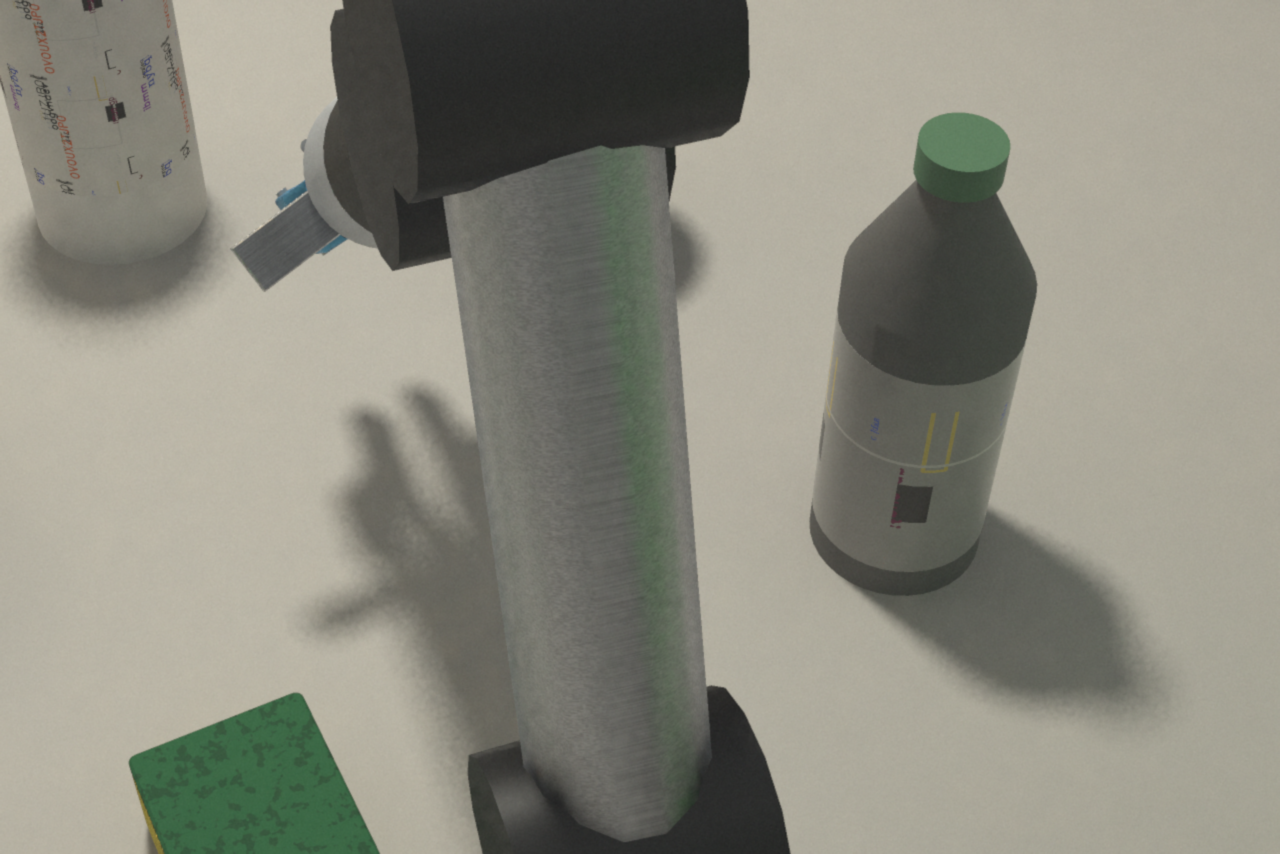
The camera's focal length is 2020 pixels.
Measured from the camera, the bottle at pixel x=923, y=369 is 68.9cm away.
The z-distance from the camera to the point at x=189, y=35 is 100.7cm.
The depth of the point at x=929, y=439 is 71.4cm.
The depth of the point at x=194, y=98 is 97.4cm.
The depth at the point at x=829, y=320 is 88.1cm.
